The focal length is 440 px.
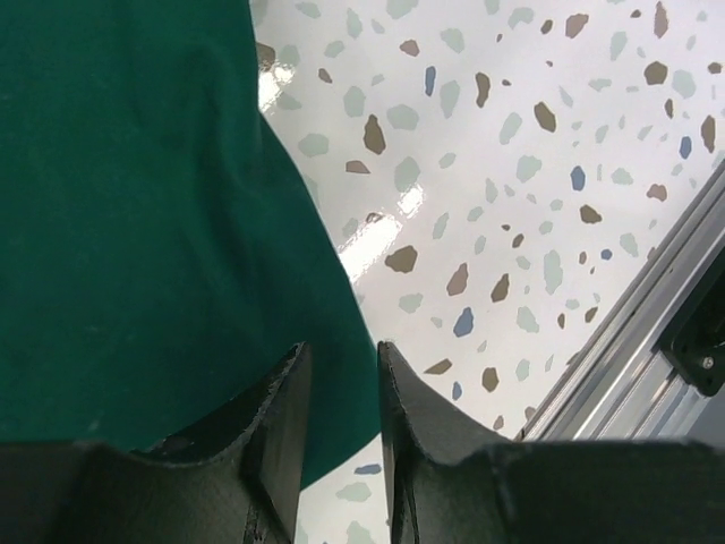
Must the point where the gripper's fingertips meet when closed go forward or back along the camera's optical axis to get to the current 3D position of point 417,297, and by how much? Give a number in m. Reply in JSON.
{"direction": "forward", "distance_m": 0.107}

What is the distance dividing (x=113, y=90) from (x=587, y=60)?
274mm

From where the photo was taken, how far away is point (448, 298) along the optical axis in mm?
262

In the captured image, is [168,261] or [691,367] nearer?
[168,261]

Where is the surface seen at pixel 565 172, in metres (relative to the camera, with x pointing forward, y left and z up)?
(0.282, -0.126, 0.066)

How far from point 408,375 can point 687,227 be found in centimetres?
31.4

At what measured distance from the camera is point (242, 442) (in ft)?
0.234

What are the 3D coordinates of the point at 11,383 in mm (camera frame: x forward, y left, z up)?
(128, 105, -32)

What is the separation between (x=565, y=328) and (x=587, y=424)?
0.244ft

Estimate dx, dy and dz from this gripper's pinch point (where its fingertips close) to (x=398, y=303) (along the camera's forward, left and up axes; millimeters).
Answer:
(103, -24, 9)

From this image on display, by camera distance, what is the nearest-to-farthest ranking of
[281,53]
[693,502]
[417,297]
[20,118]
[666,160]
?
[693,502], [20,118], [281,53], [417,297], [666,160]

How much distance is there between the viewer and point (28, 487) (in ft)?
0.102

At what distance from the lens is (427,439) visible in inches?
2.83

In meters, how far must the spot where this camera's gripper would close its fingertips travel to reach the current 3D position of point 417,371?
0.122

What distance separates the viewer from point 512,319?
0.279 metres

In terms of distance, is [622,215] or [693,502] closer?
[693,502]

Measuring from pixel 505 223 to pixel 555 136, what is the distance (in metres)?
0.066

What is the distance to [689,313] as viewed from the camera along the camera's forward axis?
319 millimetres

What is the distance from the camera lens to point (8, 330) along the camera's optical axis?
0.416 feet

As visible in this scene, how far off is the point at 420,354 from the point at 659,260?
0.197 m

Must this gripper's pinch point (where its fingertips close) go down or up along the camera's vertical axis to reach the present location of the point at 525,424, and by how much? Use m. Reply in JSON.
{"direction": "down", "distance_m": 0.074}

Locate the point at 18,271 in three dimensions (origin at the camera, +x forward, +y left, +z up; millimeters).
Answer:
(127, 102, 1)

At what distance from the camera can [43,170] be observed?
0.126m

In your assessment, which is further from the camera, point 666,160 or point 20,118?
point 666,160

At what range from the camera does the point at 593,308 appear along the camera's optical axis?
301 millimetres

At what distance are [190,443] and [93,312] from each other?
8.5cm

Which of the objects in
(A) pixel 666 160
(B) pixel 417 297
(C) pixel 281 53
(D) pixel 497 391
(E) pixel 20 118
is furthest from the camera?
(A) pixel 666 160
